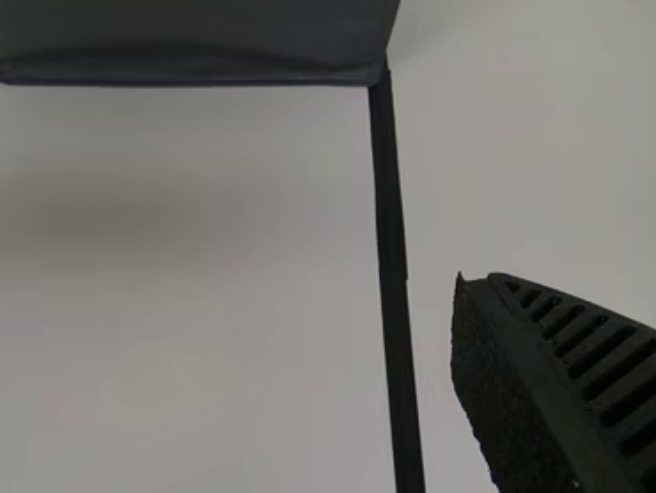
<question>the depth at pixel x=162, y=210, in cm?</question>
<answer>47.7 cm from the camera.</answer>
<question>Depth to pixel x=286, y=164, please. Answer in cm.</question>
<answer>The camera is 50.6 cm from pixel x=286, y=164.</answer>
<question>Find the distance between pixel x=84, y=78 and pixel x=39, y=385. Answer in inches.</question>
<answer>About 9.1 in.</answer>
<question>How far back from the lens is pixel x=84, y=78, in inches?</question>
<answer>It's roughly 20.1 in from the lens.</answer>
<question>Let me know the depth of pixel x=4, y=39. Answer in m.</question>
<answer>0.477 m, roughly.</answer>
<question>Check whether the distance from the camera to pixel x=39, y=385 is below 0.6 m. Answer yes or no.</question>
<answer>Yes.</answer>
